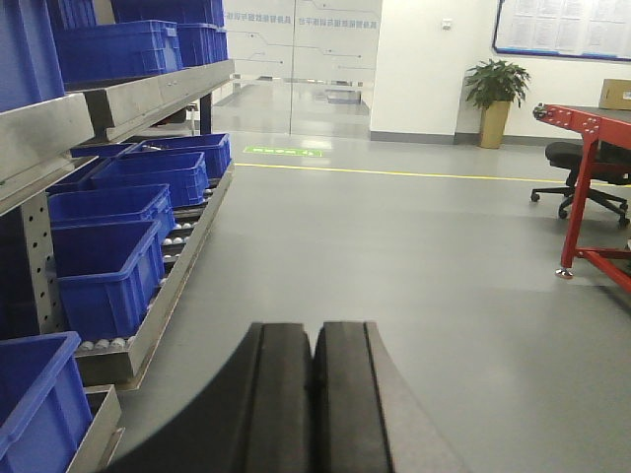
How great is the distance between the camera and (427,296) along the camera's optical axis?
6.953 ft

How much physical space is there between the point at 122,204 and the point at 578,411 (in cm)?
161.6

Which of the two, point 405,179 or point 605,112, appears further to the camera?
point 405,179

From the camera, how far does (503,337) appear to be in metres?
1.855

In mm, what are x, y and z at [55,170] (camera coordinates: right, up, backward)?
(-372, 67, -719)

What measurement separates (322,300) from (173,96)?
1.110m

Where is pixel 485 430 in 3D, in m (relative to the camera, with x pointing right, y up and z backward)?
(0.519, -0.623, -1.409)

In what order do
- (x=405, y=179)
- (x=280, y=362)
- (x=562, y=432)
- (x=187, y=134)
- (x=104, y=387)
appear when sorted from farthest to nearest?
1. (x=405, y=179)
2. (x=187, y=134)
3. (x=562, y=432)
4. (x=104, y=387)
5. (x=280, y=362)

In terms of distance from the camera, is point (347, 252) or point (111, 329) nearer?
point (111, 329)

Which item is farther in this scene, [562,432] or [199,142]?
[199,142]

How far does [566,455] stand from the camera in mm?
1328

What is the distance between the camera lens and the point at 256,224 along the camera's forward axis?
2818 mm

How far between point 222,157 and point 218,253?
487 mm

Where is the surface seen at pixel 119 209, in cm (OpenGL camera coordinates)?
(-64.8, 2.2, -167.8)

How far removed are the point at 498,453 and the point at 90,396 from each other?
1068 mm

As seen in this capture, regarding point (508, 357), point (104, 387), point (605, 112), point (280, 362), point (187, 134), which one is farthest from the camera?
point (187, 134)

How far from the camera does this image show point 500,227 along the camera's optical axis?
117.00 inches

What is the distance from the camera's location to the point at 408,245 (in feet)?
8.630

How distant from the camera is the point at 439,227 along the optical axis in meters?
2.931

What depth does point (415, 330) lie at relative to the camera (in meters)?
1.864

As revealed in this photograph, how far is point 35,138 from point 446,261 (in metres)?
2.152

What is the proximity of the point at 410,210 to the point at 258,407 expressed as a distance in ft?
10.440

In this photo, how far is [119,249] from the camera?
1.343 metres
